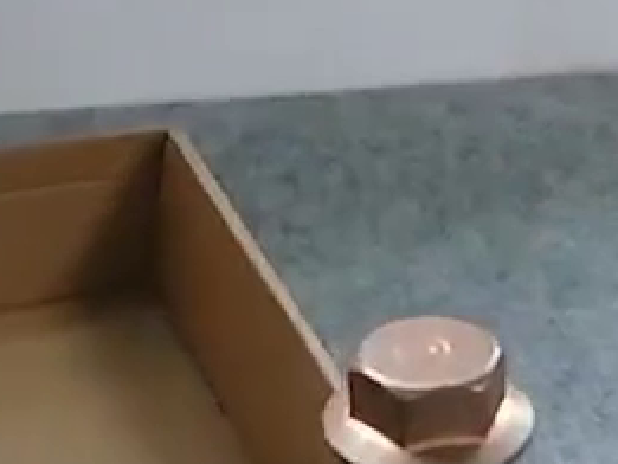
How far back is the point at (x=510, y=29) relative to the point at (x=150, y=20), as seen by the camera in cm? 7.4 centimetres
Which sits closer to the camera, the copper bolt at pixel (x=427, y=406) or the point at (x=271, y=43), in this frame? the copper bolt at pixel (x=427, y=406)
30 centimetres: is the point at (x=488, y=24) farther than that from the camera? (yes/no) yes
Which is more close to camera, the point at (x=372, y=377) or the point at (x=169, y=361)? the point at (x=372, y=377)
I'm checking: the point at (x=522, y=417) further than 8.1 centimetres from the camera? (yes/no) yes
